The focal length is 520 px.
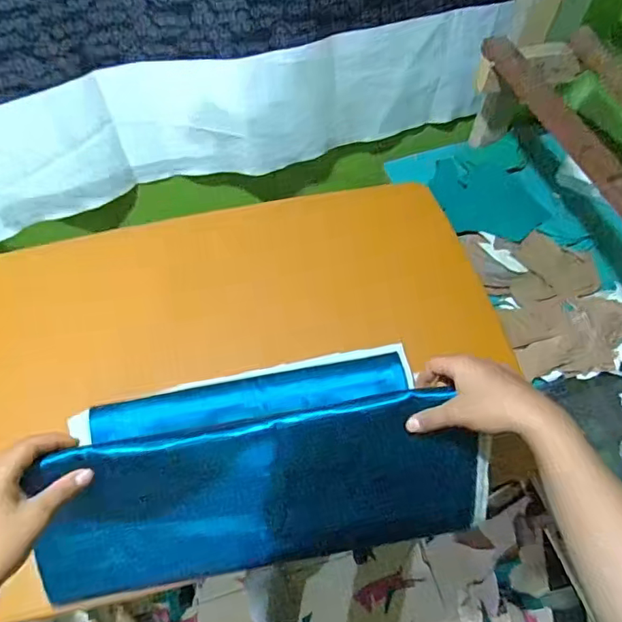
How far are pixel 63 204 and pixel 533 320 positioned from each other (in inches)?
32.24

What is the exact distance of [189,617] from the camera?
45.10 inches

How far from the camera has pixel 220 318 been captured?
0.688 metres

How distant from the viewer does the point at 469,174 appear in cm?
98.9

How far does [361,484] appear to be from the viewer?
50.3 cm

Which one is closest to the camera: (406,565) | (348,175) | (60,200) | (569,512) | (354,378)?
(569,512)

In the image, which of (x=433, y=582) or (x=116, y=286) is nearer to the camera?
(x=116, y=286)

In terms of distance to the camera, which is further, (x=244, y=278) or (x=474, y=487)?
(x=244, y=278)

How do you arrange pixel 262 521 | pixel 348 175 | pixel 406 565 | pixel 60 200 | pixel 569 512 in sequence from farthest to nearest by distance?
pixel 406 565
pixel 348 175
pixel 60 200
pixel 262 521
pixel 569 512

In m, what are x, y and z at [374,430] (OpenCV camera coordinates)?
(0.059, 0.111, 0.480)

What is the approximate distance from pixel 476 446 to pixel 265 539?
0.733 feet

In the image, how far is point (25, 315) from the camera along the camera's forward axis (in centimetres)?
64.8

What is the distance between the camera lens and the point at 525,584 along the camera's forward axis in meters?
1.167

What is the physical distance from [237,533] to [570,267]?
2.308 feet

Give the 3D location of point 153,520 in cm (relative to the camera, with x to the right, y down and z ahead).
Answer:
(-14.4, 19.2, 47.2)

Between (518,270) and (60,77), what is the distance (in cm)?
74.3

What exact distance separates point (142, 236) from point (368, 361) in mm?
338

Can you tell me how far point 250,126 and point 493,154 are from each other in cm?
46.8

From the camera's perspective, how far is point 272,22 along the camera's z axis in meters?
0.728

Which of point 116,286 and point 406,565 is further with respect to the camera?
point 406,565

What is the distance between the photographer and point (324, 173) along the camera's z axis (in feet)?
3.543

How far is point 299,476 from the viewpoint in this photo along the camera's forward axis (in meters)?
0.473

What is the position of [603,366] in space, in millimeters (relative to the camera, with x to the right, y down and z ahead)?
(443, 84, 780)
